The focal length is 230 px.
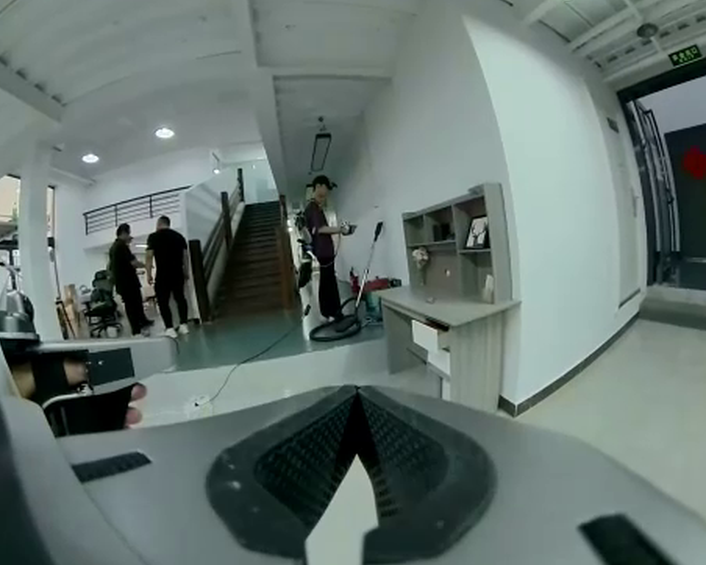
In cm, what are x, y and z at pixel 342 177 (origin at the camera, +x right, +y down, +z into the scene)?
(-19.1, -193.4, 408.0)

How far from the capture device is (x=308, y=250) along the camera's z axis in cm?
254.5

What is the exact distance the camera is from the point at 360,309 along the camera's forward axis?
265.1 cm

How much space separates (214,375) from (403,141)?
2.596 metres

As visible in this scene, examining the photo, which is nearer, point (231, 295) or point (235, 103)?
point (235, 103)

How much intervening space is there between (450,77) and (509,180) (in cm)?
81.0

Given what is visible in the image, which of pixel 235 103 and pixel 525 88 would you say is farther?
pixel 235 103

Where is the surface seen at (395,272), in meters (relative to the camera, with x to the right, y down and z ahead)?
(0.477, -0.112, 2.577)

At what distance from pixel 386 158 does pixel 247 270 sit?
322.1cm

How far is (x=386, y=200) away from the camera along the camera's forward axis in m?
2.476

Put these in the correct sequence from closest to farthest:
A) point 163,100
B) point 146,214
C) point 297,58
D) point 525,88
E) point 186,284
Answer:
point 525,88
point 297,58
point 163,100
point 186,284
point 146,214

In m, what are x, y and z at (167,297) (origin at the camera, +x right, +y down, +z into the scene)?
(-2.571, 0.228, 2.806)

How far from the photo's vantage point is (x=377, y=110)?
2236mm

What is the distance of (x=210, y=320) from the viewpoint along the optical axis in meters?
3.391

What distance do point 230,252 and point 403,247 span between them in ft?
11.845

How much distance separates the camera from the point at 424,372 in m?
1.847

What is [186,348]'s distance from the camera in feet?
7.432

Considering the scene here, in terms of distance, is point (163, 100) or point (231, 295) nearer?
point (163, 100)

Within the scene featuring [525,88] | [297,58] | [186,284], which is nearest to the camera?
[525,88]

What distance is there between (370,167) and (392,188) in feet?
2.308

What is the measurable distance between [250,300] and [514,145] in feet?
13.015

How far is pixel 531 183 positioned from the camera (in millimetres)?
994

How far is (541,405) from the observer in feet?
3.729
